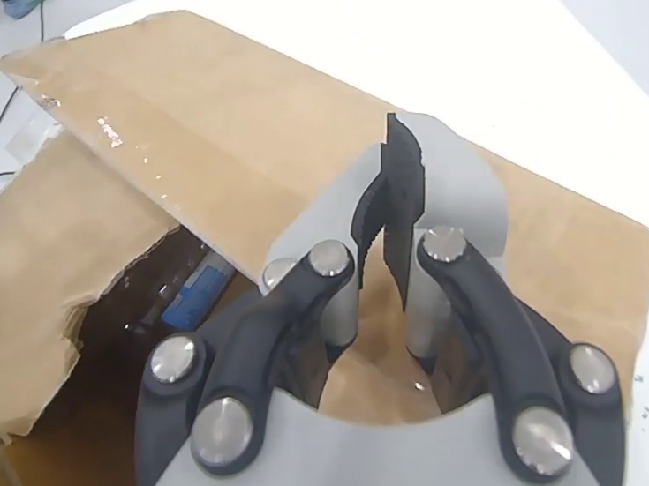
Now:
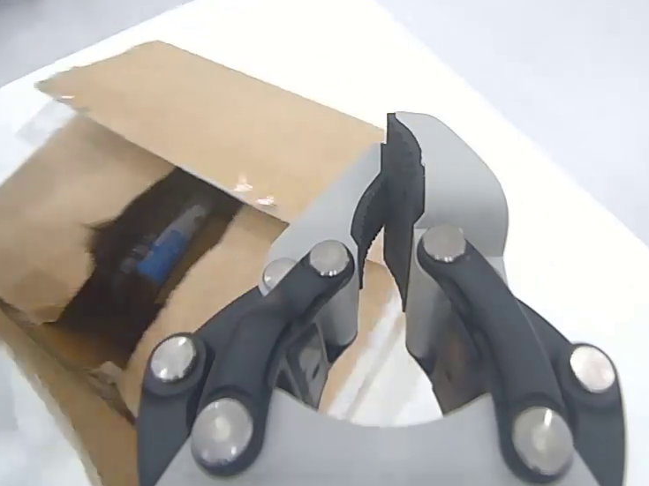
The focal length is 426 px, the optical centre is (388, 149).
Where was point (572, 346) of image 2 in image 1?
on the gripper
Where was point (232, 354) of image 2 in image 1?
on the gripper
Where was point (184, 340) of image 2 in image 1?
on the gripper
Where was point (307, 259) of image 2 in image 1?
on the gripper
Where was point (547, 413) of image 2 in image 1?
on the gripper
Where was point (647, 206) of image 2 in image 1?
out of view
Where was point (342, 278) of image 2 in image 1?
on the gripper
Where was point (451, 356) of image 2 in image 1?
on the gripper
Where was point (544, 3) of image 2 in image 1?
out of view
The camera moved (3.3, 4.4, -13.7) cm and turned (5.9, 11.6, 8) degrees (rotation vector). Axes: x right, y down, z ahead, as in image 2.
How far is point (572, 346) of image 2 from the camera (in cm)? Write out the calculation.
Same point in image 1: it moves with the camera, so can't triangulate
Depth by eye ~ 7.2 cm
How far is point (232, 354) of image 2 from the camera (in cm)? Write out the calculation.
Same point in image 1: it moves with the camera, so can't triangulate
Depth by eye ~ 6.8 cm
